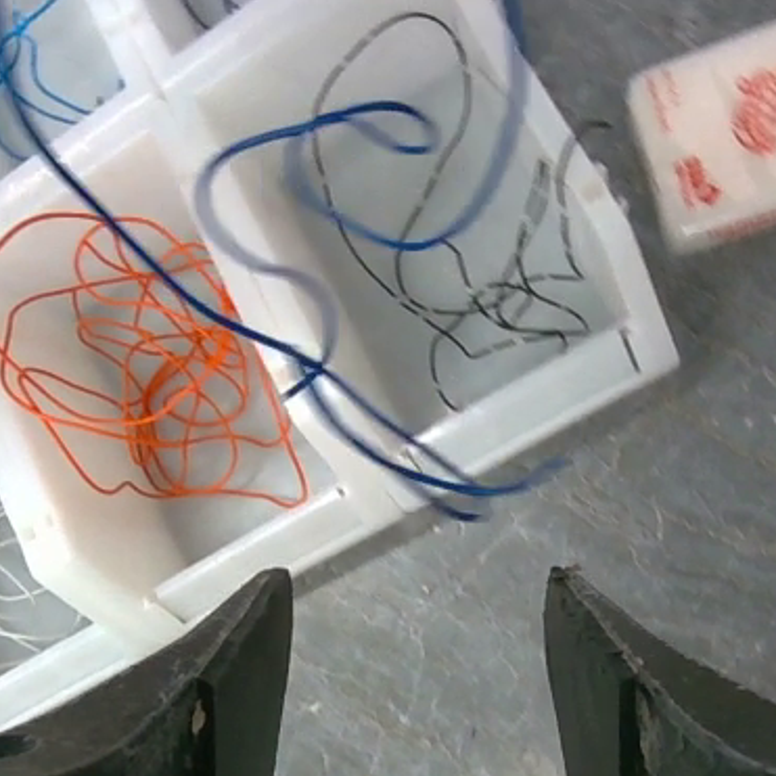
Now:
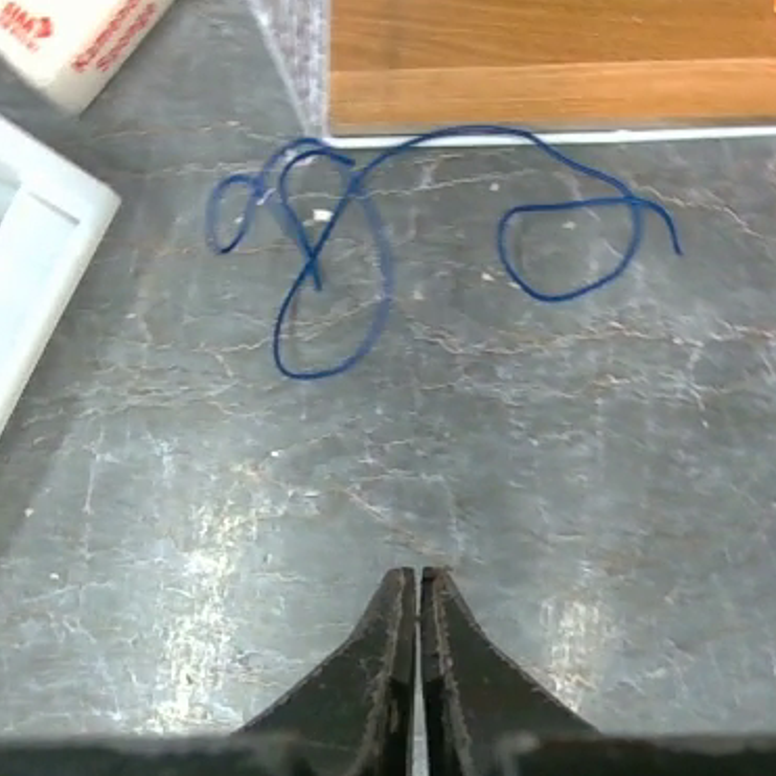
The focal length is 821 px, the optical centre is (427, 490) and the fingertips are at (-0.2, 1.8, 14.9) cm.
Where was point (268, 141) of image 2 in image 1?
out of view
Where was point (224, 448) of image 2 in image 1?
[616, 588]
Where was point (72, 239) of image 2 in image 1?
[625, 380]
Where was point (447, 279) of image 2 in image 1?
out of view
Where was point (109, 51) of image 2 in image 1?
[743, 233]
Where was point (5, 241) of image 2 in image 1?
[578, 355]
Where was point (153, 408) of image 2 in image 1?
[581, 520]
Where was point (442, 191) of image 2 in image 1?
out of view
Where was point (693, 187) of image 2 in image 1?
out of view
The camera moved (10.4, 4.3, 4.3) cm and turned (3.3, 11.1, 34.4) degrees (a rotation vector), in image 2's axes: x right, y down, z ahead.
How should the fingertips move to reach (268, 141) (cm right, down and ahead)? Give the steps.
Match in image 1: out of view, so can't triangulate
Depth ≈ 30.1 cm
Right of the camera = (x - centre x) · depth / focal length = (268 - 427) · 30.1 / 821 = -5.8 cm
Down from the camera = (y - centre y) · depth / focal length = (141 - 490) · 30.1 / 821 = -12.8 cm
Offset = (right, down, depth) - fingertips = (-5.8, -12.8, 30.1) - (-0.2, 1.8, 14.9) = (-5.6, -14.6, 15.2) cm
Between the fingers? no
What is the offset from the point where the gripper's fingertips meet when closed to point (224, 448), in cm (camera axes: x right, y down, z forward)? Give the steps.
Match in image 1: (616, 588)
Lens distortion: small
Corrected for the turn = (616, 588) rotated by (-3.3, -11.1, -34.4) degrees = (498, 554)
Disparity in x = 498 - 224 = 274 px
Pixels from centre = 498 - 427 = 71 px
Depth = (focal length · move right - pixels from centre · move ahead) / disparity = (821 · 10.4 - 71 · 4.3) / 274 = (8538.4 - 305.3) / 274 = 8233.1 / 274 = 30.0 cm
Right of the camera = (x - centre x) · depth / focal length = (224 - 427) · 30.0 / 821 = -7.4 cm
Down from the camera = (y - centre y) · depth / focal length = (448 - 490) · 30.0 / 821 = -1.5 cm
Offset = (right, down, depth) - fingertips = (-7.4, -1.5, 30.0) - (-0.2, 1.8, 14.9) = (-7.2, -3.3, 15.1) cm
Between the fingers? no
